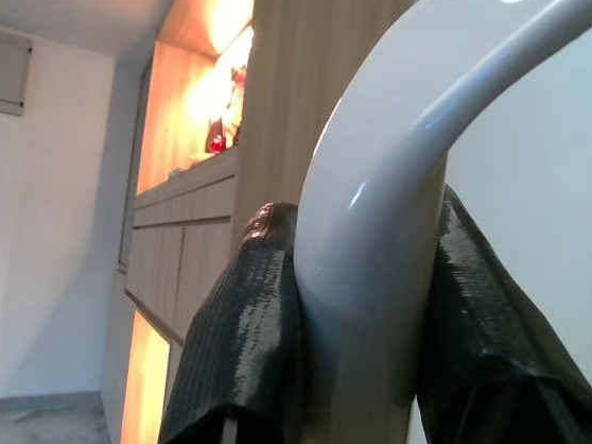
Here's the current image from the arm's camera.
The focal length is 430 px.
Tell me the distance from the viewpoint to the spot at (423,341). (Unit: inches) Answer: 2.6 in
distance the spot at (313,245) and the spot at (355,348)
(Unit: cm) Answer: 1.7 cm
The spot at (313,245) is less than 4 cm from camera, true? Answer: no
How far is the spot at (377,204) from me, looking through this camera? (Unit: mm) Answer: 56 mm
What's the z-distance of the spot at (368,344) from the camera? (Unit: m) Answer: 0.064 m
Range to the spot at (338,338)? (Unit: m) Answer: 0.064 m
